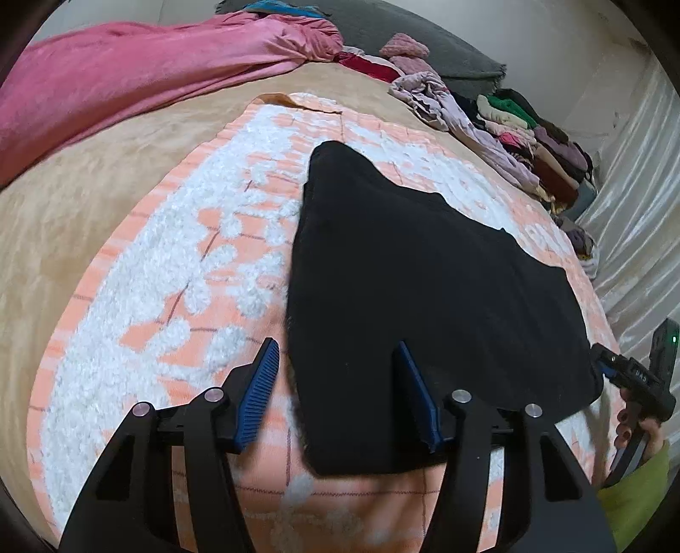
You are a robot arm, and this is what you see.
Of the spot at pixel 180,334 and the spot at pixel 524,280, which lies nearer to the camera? The spot at pixel 180,334
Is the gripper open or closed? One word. Open
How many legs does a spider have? Eight legs
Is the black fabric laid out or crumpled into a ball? The black fabric is laid out mostly flat.
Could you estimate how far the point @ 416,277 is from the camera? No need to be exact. 162 millimeters
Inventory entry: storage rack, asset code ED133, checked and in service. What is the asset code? ED133
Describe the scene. A black piece of fabric lies on a peach and white fluffy cloth spread over a beige surface. Behind it are a pink blanket, a grey cushioned shape and a pile of clothes beside a pale shiny curtain. Black gripper fingers with blue pads are in the foreground, and a hand holds a black device at the right edge.
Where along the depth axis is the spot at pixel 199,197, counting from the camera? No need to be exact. 176 millimeters
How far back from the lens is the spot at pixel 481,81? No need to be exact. 1300 millimeters
